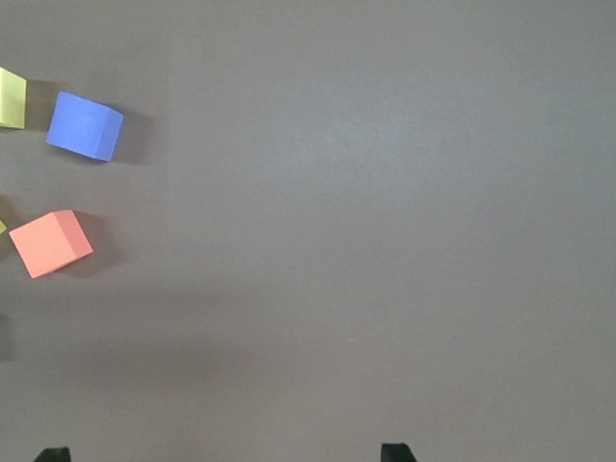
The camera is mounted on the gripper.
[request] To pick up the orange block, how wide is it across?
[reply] 7.7 cm
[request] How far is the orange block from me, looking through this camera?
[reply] 60.5 cm
